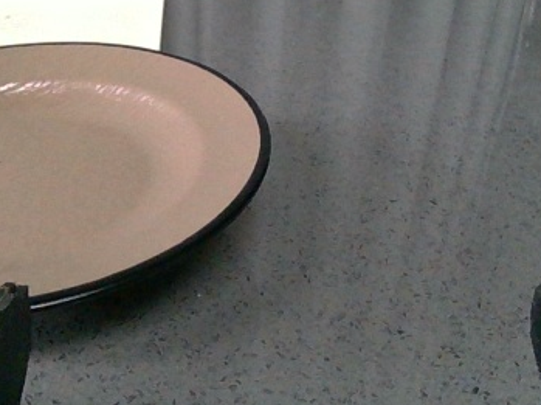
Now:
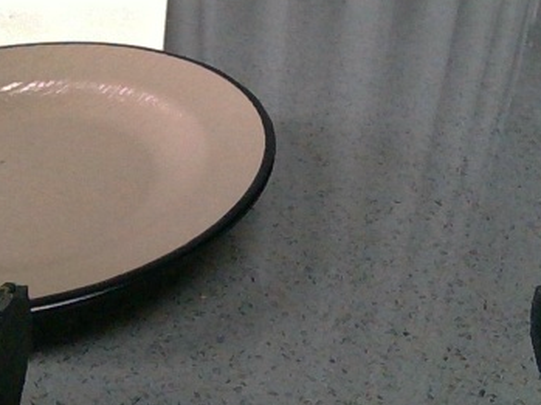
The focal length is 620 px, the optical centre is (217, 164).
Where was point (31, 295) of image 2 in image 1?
[30, 294]
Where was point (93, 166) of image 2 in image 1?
[89, 166]
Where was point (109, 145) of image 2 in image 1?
[105, 144]
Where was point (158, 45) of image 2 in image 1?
[155, 45]
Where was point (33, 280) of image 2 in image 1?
[30, 278]
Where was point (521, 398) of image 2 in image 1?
[514, 395]
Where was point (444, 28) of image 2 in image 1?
[440, 28]
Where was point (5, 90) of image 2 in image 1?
[1, 90]
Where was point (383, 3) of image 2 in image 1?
[380, 4]
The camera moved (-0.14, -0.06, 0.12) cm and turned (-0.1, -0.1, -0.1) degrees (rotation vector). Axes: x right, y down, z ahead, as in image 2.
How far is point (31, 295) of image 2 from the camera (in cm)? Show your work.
In image 1: (30, 294)
Lens distortion: small
With the camera's turn undone = (30, 294) rotated by (0.1, 0.1, 0.1) degrees = (31, 292)
Shift in y = 292 - 295 = -3 px, too small to triangulate
Depth by eye ~ 19.4 cm
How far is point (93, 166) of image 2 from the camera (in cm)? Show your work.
In image 1: (89, 166)
Lens distortion: small
With the camera's turn undone = (89, 166) rotated by (0.1, 0.1, 0.1) degrees = (90, 165)
Shift in x = 90 - 93 = -3 px, too small to triangulate
Depth by eye ~ 31.2 cm
